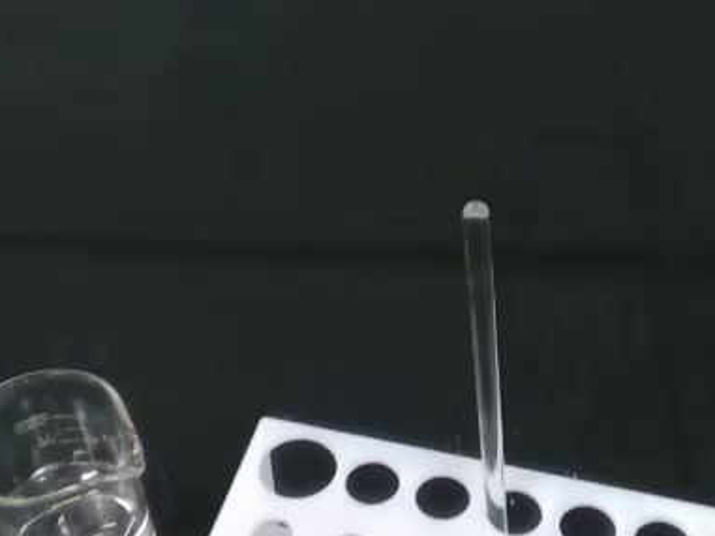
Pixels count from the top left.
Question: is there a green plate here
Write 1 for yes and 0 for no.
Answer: 0

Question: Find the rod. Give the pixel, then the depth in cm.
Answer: [483, 364], 36.9 cm

